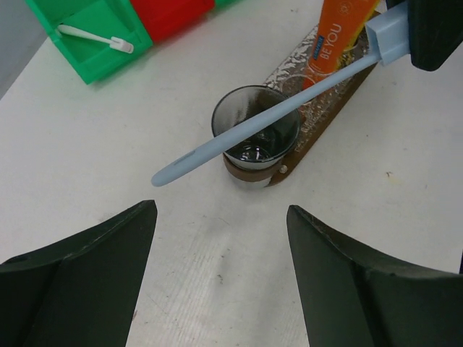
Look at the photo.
| the slim pale blue-white plastic toothbrush at (388,29) left or right of hand | Right. |
| claw tip to the white toothbrush at (116,43) distance | 362 mm. |
| forward distance from the fingertips along the tool axis to the slim pale blue-white plastic toothbrush at (388,29) | 64 mm. |
